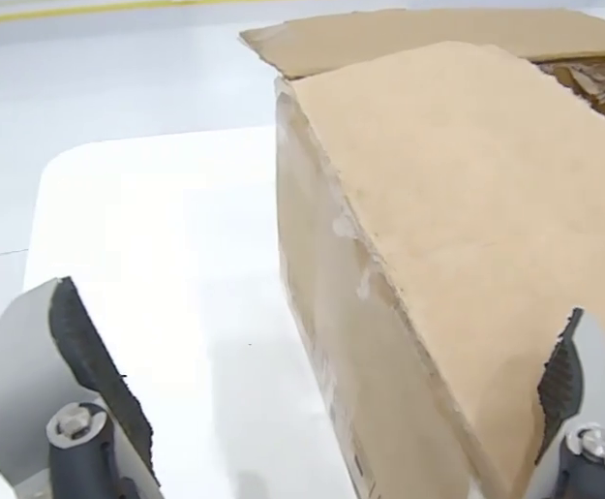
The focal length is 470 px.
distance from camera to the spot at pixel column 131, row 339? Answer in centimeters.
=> Maybe 31.7 centimeters.
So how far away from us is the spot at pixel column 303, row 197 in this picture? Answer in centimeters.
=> The depth is 24.2 centimeters.
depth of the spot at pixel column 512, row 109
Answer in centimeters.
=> I'd say 22.5 centimeters.
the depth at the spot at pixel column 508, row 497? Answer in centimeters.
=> About 10.3 centimeters from the camera.
